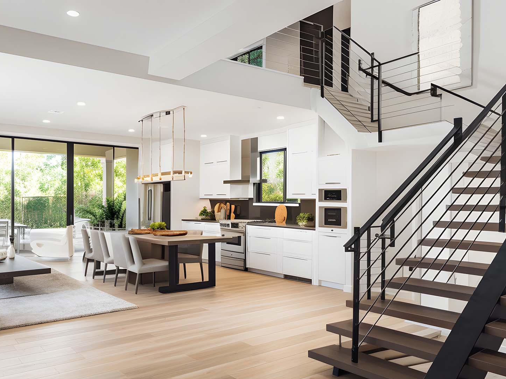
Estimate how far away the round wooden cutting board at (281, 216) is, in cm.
772.7
